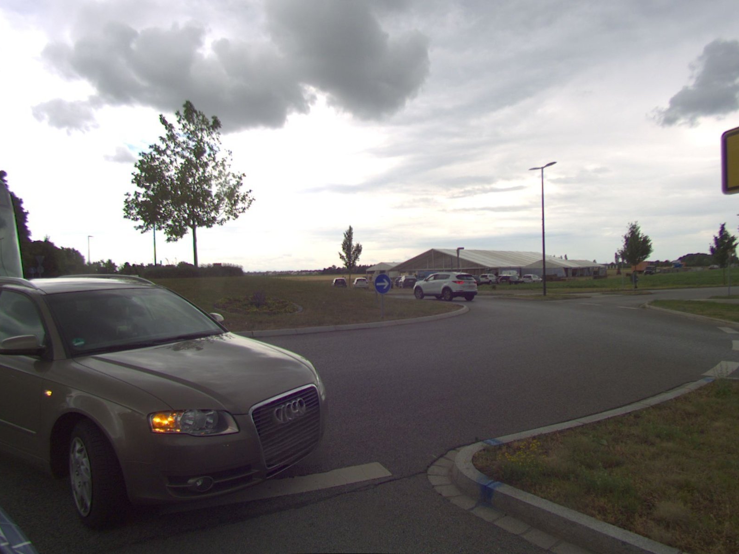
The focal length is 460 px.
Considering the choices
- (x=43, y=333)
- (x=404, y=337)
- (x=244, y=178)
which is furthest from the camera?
(x=244, y=178)

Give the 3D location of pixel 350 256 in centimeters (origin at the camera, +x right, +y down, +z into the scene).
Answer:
(-171, -176, 4085)

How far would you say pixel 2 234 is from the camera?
299 inches

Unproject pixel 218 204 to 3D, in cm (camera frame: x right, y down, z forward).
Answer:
(-666, -309, 1997)

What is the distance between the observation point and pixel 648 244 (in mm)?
43352

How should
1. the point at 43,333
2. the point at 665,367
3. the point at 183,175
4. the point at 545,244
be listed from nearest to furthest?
the point at 43,333 → the point at 665,367 → the point at 183,175 → the point at 545,244

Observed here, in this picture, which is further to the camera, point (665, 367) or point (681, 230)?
point (665, 367)

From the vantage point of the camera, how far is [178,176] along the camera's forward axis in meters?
19.9

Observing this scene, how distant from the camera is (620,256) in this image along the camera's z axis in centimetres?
4400

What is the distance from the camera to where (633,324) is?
12.8 meters

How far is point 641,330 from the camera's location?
11291 millimetres

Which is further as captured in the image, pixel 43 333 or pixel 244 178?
pixel 244 178

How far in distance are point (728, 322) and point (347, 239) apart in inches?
1191

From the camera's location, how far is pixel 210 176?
63.1 feet

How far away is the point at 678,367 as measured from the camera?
6.92 meters

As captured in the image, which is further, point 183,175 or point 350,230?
point 350,230

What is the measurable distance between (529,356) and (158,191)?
55.7ft

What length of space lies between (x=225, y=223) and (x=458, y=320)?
13.5m

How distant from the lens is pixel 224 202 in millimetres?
21010

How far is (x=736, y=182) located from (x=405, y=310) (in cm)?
1251

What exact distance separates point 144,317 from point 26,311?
42.0 inches

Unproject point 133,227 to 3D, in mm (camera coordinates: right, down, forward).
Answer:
(-10392, -2117, 19802)

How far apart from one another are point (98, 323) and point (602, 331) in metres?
10.8
